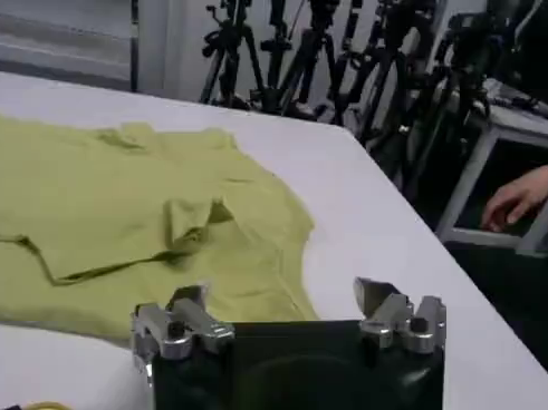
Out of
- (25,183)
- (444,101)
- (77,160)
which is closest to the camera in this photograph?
(25,183)

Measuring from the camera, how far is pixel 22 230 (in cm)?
28.8

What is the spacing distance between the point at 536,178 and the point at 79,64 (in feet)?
3.736

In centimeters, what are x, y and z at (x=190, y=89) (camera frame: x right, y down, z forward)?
(-35.4, -48.7, 157.3)

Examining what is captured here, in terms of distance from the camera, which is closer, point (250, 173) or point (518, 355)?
point (518, 355)

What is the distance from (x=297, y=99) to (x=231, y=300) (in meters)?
1.154

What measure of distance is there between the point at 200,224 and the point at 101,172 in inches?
6.14

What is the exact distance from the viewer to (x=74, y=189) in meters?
0.354

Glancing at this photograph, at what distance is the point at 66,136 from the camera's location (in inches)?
17.70

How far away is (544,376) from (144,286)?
0.298 meters

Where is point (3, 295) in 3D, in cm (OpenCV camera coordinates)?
(-17.1, 5.8, 23.2)

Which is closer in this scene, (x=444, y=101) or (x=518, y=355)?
(x=518, y=355)

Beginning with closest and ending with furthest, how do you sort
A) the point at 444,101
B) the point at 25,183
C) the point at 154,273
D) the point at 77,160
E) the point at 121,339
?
the point at 121,339 < the point at 154,273 < the point at 25,183 < the point at 77,160 < the point at 444,101

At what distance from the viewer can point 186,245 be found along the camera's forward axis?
11.94 inches

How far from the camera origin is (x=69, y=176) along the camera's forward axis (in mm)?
372

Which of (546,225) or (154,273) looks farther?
(546,225)

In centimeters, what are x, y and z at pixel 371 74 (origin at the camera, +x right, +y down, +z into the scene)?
(36.7, -49.4, 139.9)

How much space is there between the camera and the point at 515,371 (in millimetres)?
263

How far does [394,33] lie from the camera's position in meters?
1.230

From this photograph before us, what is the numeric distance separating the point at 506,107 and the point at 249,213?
1.476 meters

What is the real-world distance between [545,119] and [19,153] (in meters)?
1.672

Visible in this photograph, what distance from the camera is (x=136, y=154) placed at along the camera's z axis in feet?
1.461

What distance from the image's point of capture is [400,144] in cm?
123.9
